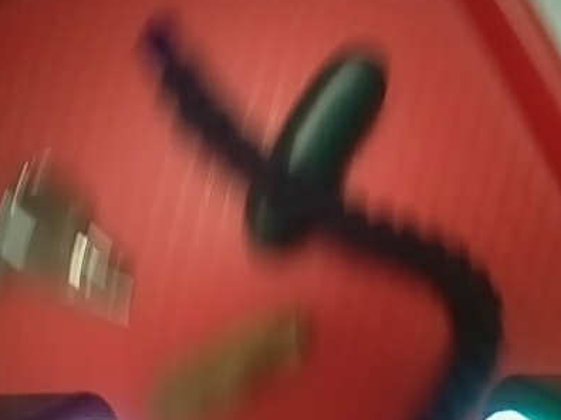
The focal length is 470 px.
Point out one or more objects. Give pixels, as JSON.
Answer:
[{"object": "rope", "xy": [475, 317]}, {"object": "pickle", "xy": [316, 145]}]

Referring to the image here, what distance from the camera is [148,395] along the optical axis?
0.17m

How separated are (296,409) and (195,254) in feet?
0.23

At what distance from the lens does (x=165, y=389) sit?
175mm

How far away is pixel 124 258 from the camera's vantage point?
0.596 ft

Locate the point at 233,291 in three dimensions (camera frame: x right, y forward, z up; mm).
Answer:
(-18, 180, -31)

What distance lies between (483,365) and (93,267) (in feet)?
0.52

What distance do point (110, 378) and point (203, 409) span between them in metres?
0.04

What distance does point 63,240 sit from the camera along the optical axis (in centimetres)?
18.2

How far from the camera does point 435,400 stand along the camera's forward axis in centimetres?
17.4

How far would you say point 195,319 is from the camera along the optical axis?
179 mm

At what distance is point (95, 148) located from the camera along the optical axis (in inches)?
7.33

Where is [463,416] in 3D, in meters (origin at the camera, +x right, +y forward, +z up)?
(0.071, 0.173, -0.080)

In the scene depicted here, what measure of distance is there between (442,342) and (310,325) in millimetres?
52

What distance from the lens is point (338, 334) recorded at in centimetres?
17.7
